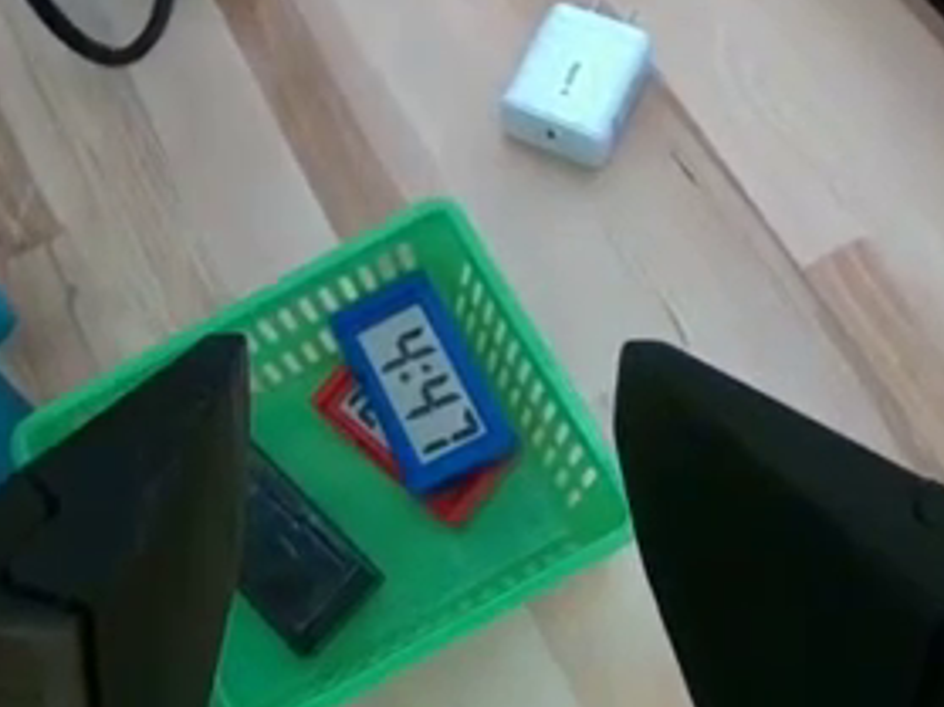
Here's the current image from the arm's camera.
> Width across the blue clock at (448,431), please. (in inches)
1.3 inches.
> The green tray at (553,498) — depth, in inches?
13.4 inches.
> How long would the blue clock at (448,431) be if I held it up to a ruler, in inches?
2.4 inches.
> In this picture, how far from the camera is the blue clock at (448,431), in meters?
0.333 meters.
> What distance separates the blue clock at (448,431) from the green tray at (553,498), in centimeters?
4.1 centimeters.
